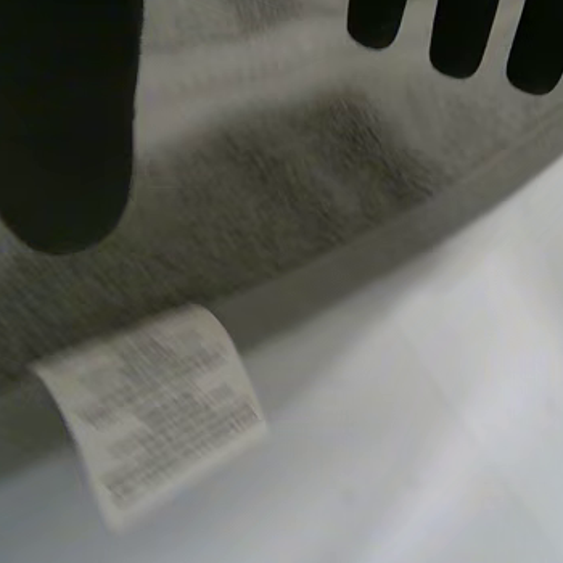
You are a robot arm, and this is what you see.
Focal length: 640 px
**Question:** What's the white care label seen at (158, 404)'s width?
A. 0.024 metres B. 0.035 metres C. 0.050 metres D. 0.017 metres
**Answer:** C.

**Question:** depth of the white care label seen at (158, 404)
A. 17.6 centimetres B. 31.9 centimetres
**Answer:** A.

